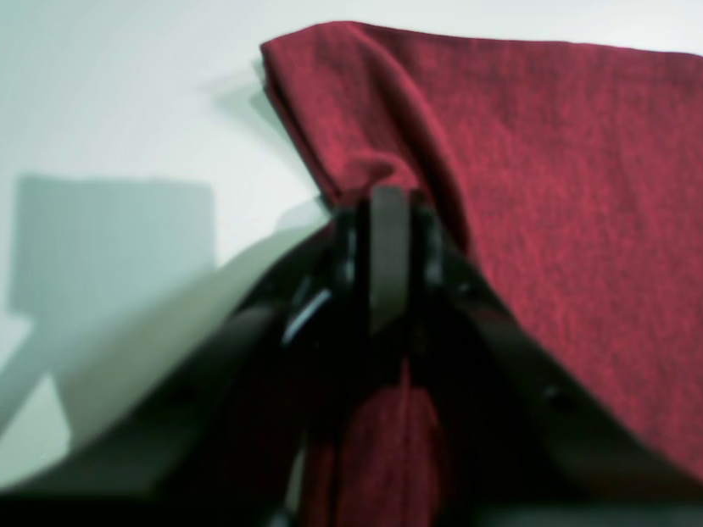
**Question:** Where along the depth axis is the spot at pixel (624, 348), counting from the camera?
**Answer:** Around 151 millimeters

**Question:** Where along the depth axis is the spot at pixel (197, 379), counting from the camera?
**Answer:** Around 67 millimeters

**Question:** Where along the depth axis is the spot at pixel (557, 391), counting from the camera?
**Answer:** Around 63 millimeters

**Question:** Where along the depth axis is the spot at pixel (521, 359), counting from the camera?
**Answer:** Around 69 millimeters

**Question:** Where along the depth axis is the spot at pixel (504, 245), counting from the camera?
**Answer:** Around 157 millimeters

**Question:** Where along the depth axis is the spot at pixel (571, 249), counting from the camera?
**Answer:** Around 159 millimeters

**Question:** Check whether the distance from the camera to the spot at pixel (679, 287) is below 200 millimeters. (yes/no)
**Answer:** Yes

